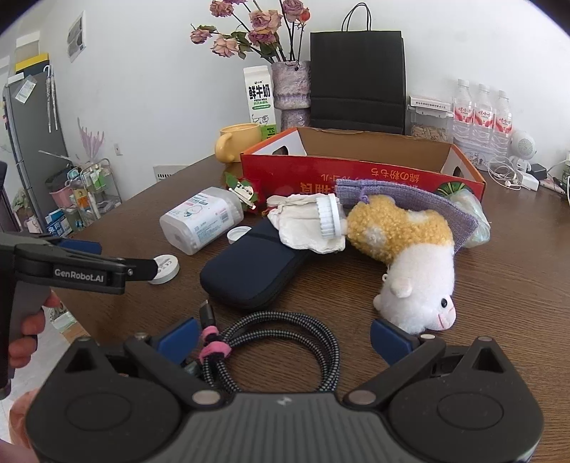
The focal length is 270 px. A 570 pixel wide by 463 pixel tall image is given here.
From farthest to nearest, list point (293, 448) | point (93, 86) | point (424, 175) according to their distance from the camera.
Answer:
point (93, 86) > point (424, 175) > point (293, 448)

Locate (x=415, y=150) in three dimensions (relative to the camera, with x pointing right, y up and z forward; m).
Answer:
(0.251, 0.206, 0.439)

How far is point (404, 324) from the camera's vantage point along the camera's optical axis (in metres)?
0.166

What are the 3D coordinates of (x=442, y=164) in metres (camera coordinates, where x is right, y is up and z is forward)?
(0.305, 0.182, 0.429)

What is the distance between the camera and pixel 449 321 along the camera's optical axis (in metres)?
0.162

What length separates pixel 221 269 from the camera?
0.733ft

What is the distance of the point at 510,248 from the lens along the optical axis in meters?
0.251

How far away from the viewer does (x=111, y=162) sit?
4.768 ft

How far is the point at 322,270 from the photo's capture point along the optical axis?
9.72 inches

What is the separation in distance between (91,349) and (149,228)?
322 millimetres

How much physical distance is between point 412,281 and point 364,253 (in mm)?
75

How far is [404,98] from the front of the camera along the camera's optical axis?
52.0cm

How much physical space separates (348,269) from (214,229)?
151mm

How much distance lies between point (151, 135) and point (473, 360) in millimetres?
1480

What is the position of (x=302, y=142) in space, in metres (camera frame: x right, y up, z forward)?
(0.036, 0.243, 0.524)

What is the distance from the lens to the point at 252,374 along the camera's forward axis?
16.8 cm

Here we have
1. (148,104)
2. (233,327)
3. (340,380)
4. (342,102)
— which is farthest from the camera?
(148,104)

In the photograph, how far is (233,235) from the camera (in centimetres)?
30.0

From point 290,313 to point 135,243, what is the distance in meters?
0.251

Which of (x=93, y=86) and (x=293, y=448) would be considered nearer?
(x=293, y=448)

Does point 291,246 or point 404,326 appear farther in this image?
point 291,246

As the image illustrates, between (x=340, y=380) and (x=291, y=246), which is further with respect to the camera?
(x=291, y=246)

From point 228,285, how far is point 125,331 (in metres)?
0.108
